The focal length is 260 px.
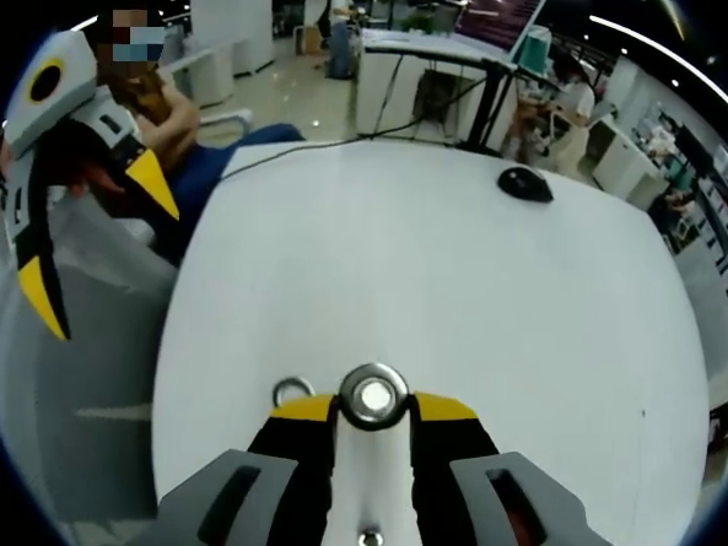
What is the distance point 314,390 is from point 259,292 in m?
0.11

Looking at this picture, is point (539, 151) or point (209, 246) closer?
point (209, 246)

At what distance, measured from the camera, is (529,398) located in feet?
0.61

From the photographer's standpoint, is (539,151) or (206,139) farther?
(206,139)

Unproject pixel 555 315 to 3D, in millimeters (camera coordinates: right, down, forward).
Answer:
(219, 47, 236)

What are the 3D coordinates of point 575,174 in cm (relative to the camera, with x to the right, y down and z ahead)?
(149.6, -71.4, 129.4)

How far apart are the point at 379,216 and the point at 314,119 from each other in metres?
2.28

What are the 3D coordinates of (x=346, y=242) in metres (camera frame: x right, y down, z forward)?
(-0.018, -0.032, 0.270)

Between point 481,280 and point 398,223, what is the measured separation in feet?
0.37

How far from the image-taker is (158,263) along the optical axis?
0.744 feet

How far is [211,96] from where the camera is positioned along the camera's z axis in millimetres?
2399

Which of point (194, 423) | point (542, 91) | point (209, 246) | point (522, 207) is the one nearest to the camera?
point (194, 423)

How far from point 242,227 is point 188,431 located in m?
0.22

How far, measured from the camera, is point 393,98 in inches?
66.62

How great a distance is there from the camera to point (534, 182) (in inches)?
13.07

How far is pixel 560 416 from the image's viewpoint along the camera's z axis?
0.570 ft

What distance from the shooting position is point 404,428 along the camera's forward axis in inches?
6.90

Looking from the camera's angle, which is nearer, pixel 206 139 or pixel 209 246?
pixel 209 246

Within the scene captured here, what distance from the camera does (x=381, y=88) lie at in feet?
5.45

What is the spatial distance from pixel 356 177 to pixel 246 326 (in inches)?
9.18

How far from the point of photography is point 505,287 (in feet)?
0.83

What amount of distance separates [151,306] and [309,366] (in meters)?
0.20

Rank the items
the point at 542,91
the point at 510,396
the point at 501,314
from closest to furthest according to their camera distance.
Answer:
the point at 510,396 < the point at 501,314 < the point at 542,91
